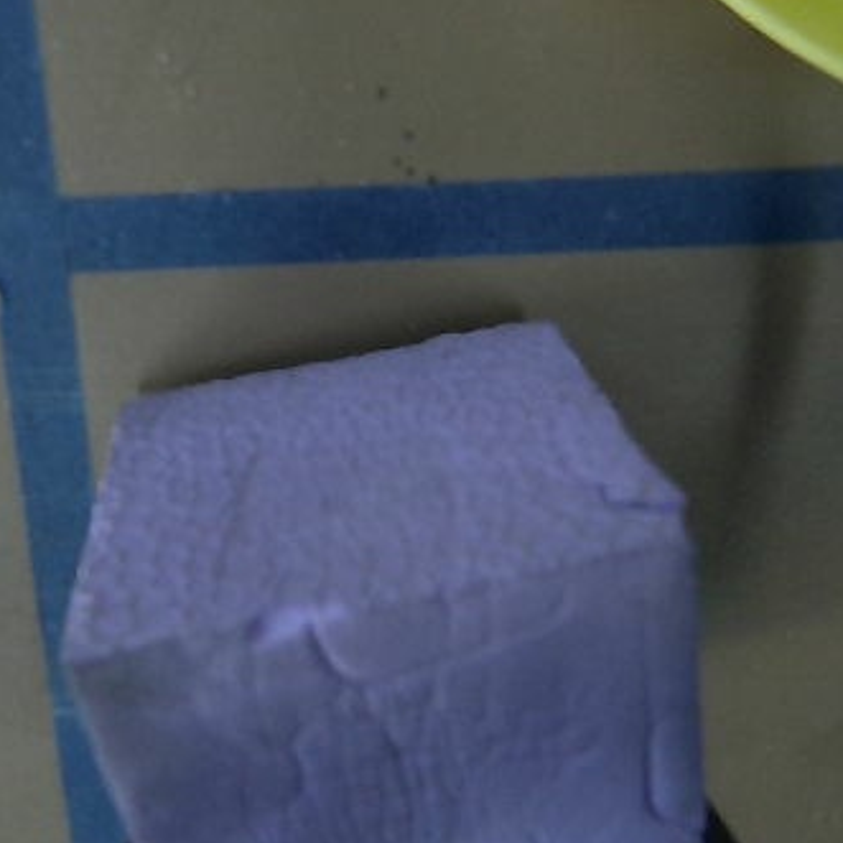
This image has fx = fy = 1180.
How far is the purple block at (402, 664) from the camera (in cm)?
11.6
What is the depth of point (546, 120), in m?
0.161
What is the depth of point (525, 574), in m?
0.112
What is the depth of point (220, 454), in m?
0.143
